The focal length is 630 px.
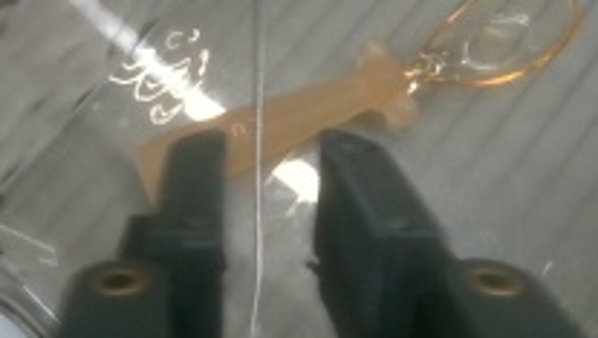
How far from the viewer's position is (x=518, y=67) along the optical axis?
0.637 ft

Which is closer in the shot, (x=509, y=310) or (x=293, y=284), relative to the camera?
(x=509, y=310)

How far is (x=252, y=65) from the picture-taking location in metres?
0.192

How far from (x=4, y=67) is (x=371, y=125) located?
0.336ft

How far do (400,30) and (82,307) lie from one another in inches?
6.17

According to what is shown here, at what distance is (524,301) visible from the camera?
71mm

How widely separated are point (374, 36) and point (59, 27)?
95 mm

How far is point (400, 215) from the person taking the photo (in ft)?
0.259

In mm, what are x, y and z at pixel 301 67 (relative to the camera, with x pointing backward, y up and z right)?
(-192, 31, 0)

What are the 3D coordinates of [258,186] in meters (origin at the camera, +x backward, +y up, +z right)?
(-0.181, -0.005, -0.012)

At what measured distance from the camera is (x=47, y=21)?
14.3 centimetres

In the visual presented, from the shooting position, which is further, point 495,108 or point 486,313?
point 495,108

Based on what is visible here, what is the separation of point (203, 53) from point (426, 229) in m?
0.131

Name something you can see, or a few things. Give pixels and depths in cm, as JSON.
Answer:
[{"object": "wooden-handled spoon", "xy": [371, 91], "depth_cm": 18.2}]

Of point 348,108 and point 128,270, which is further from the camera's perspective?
point 348,108

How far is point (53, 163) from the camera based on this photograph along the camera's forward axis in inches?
7.11

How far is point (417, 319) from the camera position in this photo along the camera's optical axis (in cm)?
7.7

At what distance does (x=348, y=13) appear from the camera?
0.198m
